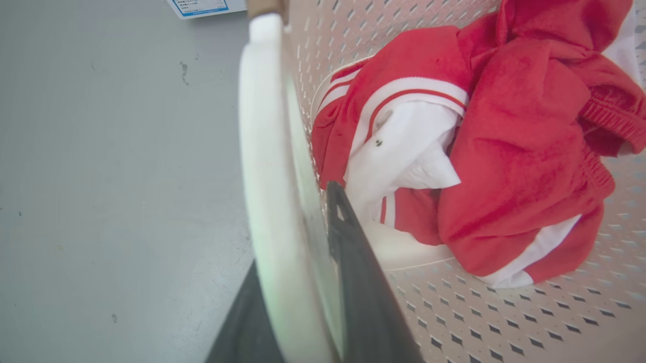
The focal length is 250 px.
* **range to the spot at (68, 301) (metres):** 0.39
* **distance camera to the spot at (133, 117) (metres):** 0.42
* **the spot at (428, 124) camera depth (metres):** 0.17
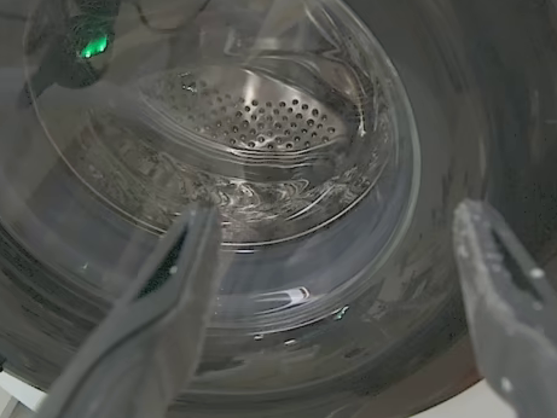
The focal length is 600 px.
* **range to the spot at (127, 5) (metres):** 0.37
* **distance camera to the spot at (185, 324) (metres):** 0.10
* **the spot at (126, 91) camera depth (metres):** 0.42
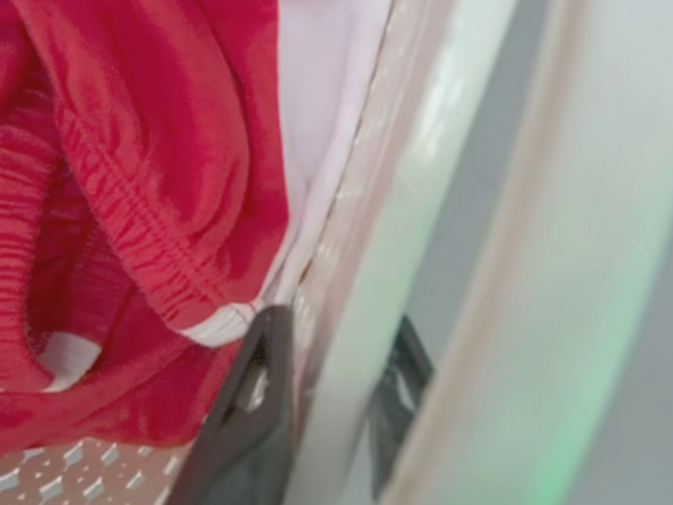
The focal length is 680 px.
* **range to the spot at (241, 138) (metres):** 0.17
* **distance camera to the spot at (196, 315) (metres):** 0.17
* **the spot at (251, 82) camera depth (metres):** 0.18
